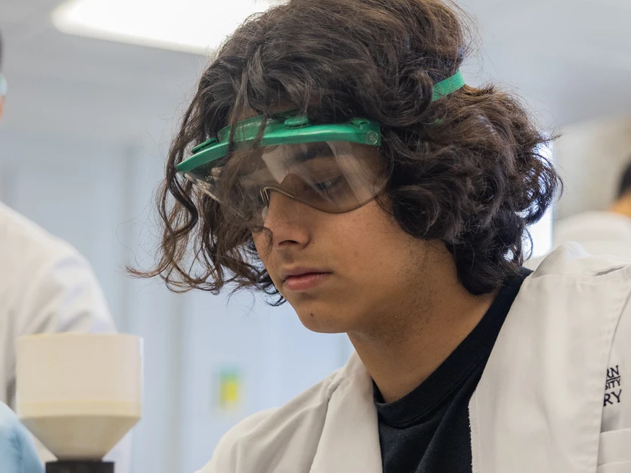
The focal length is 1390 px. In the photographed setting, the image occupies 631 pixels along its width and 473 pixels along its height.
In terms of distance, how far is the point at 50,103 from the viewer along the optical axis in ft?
22.2

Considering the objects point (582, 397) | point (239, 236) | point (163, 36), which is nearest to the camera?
point (582, 397)

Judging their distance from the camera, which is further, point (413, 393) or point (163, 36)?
point (163, 36)

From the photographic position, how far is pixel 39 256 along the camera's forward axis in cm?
241

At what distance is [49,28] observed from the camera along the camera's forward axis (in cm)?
554

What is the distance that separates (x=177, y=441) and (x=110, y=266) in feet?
3.33

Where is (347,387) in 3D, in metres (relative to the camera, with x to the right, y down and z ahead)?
(0.04, 0.17, 1.51)

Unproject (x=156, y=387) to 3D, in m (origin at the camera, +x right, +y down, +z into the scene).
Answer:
(-0.86, 0.82, 7.50)

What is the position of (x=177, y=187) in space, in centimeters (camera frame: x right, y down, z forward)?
(-16, -6, 158)

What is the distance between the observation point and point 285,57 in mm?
1339

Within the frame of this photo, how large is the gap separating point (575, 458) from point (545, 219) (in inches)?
21.1

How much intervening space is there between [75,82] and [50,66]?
282 millimetres

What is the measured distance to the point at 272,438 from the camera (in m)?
1.52

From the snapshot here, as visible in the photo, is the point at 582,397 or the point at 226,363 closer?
the point at 582,397

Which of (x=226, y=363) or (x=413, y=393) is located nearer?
(x=413, y=393)

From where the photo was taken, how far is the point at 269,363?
7649 millimetres

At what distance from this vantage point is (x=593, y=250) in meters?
3.54

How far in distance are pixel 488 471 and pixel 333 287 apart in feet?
0.76

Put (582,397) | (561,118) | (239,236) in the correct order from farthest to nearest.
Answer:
(561,118), (239,236), (582,397)

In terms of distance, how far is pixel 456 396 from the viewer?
55.4 inches

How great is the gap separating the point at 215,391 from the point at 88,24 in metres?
2.65

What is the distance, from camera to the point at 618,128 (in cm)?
679

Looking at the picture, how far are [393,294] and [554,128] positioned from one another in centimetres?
40
